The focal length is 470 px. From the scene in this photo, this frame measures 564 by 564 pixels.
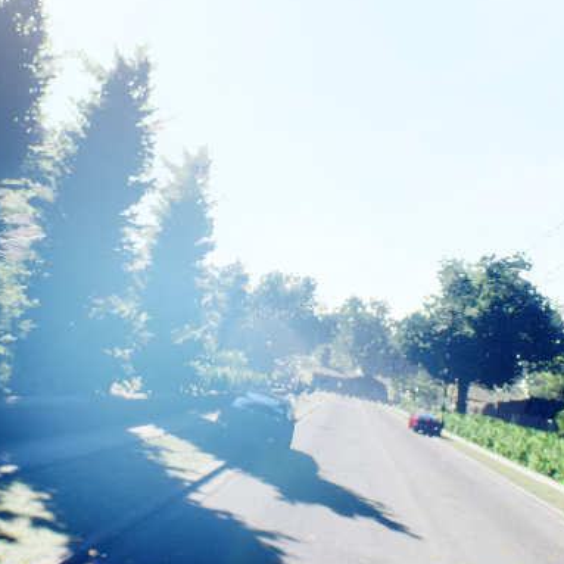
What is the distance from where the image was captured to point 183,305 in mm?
17696

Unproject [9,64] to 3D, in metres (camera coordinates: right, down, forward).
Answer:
(-5.13, -4.11, 7.96)

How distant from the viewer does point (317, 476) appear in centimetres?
1265

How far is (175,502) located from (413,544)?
4.13m

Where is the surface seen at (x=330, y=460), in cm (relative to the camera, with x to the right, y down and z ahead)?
(139, 559, 1580)

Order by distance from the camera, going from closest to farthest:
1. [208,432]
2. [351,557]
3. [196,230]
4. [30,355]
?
[351,557] → [30,355] → [208,432] → [196,230]

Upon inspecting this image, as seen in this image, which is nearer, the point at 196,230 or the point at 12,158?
the point at 12,158

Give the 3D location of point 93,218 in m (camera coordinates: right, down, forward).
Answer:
(-5.19, -1.75, 12.20)

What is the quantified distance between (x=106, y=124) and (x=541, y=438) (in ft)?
83.9

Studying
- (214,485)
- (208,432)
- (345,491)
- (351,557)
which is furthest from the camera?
(208,432)

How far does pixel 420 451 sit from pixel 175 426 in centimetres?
1492

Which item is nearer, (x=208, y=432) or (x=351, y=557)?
(x=351, y=557)

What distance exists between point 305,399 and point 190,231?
37639mm

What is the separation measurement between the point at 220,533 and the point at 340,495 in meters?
4.87

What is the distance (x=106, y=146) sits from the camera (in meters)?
12.5

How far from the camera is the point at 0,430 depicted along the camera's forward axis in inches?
324

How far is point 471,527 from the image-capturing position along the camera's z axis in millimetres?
11094

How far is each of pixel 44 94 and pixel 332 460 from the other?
13.4 metres

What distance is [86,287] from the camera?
12474mm

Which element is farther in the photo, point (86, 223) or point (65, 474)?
point (86, 223)

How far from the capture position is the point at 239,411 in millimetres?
13159

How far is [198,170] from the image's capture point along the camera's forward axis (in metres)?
19.6

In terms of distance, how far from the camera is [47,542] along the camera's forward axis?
4956mm
